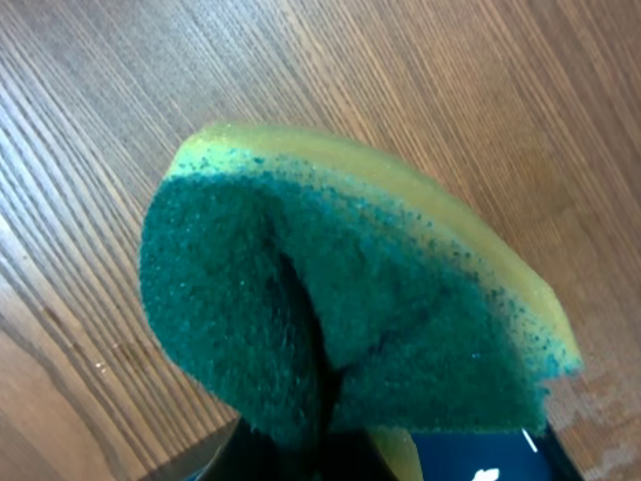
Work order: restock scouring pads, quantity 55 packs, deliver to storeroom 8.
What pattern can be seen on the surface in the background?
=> Streaky wood grain
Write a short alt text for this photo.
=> A folded green and yellow sponge is held over a brown wooden surface.
How far would I have to move to get from the spot at <481, 462> to the spot at <295, 441> in a straight line? Answer in a sentence.
=> The distance is about 28.8 cm.
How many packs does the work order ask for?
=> 55 packs
Identify the one closer to the camera: the spot at <84, 149> or the spot at <481, 462>. Tell me briefly.
=> The spot at <84, 149>, I think.
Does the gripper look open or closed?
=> It looks closed, pinching the item it is holding.
